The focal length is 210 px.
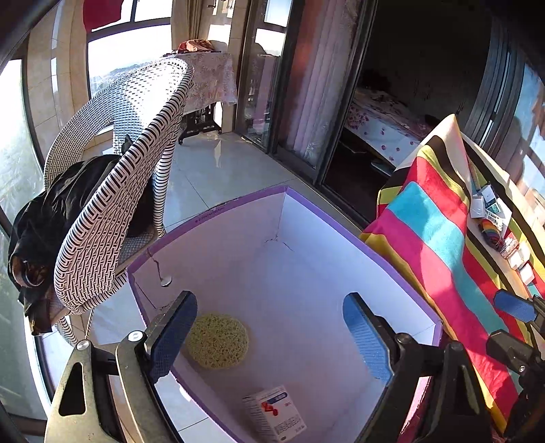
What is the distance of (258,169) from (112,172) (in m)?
1.24

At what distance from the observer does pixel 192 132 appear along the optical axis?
1.44m

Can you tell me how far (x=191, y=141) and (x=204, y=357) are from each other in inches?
65.48

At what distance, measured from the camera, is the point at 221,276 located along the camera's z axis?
0.983 feet

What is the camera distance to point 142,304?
0.523 feet

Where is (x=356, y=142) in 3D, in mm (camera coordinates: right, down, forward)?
(769, -817, 1612)

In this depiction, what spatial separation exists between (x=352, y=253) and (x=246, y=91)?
1651 mm

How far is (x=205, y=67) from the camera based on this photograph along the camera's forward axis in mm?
1038

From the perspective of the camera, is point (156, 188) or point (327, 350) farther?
point (156, 188)

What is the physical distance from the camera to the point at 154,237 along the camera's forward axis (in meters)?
0.39

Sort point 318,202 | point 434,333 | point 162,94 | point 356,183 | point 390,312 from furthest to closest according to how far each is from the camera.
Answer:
point 356,183
point 318,202
point 162,94
point 390,312
point 434,333

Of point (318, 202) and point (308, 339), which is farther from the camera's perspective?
point (318, 202)

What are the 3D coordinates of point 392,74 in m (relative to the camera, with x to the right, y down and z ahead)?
(1.876, -2.465, 2.079)

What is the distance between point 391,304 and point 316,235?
0.476 ft

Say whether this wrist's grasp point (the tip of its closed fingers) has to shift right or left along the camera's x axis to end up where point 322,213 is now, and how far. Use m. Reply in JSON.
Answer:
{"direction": "right", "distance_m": 0.069}

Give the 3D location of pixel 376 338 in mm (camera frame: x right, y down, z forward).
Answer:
(44, 42, 71)

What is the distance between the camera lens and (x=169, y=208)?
101.6 cm

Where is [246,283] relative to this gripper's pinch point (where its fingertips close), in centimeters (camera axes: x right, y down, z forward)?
(-3.3, 3.5, 17.0)

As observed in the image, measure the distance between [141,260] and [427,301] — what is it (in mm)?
324

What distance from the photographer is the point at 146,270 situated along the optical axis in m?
0.20

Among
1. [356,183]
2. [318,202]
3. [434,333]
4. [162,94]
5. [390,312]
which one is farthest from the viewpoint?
[356,183]

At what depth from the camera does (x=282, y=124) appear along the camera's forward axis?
4.285 feet

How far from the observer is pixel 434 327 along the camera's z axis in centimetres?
18.1

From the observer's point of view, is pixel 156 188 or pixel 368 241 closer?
pixel 368 241

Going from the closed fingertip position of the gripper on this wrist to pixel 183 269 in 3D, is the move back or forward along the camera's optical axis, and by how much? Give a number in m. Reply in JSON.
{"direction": "forward", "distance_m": 0.117}

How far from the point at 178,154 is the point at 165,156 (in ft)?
4.09

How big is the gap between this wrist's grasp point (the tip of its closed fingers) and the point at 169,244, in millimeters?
135
